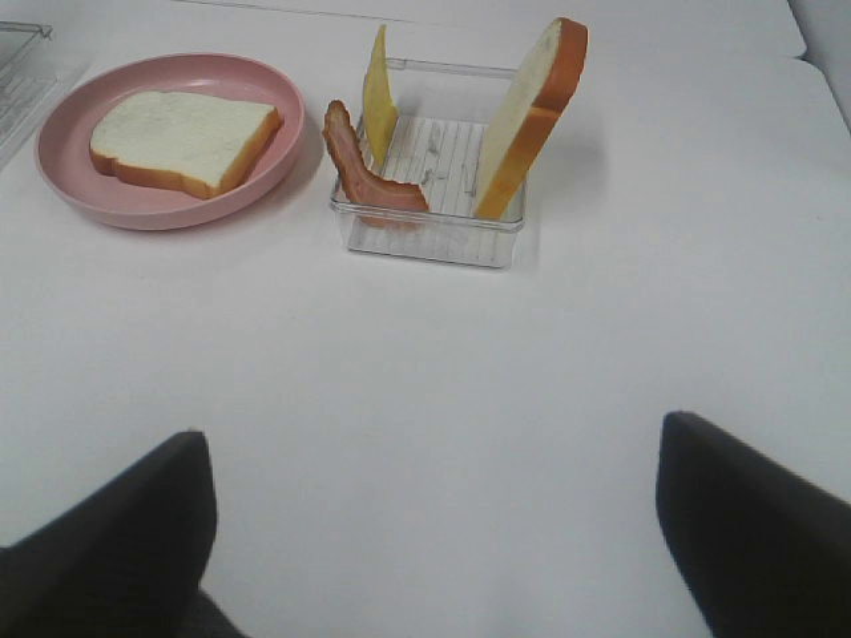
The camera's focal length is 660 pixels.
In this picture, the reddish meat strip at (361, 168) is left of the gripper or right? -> Left.
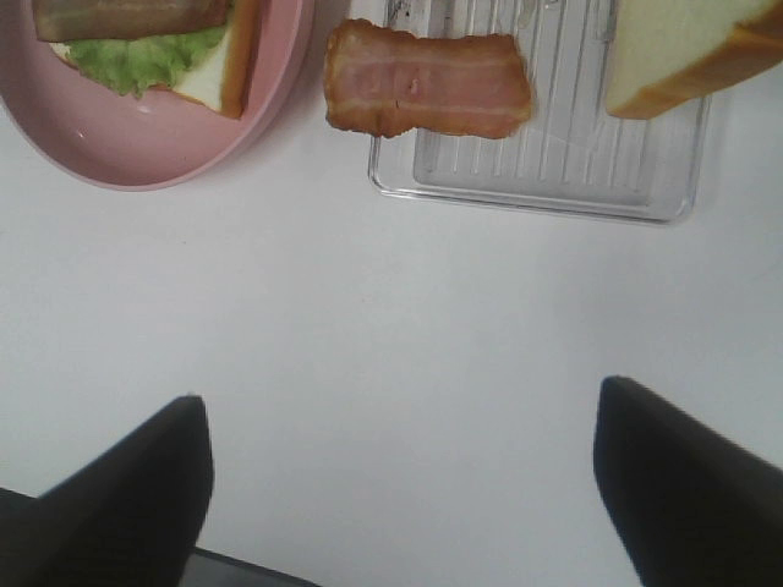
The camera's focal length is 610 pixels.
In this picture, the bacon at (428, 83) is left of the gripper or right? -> Right.
